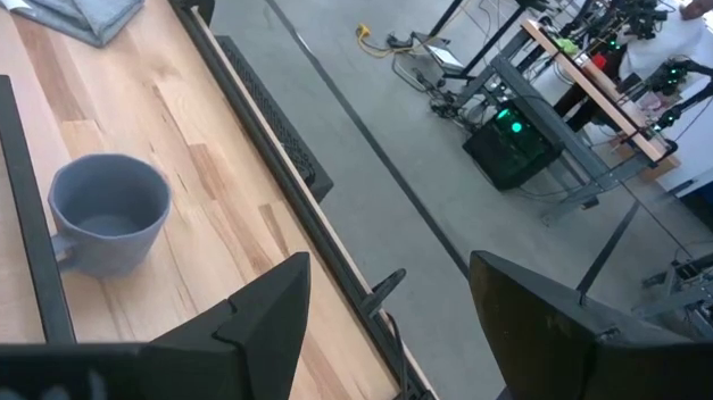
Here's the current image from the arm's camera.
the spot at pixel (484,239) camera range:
221.8 cm
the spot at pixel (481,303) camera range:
9.7 cm
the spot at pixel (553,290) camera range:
7.7 cm
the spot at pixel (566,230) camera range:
284.5 cm
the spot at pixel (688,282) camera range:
266.1 cm
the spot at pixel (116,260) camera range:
32.8 cm
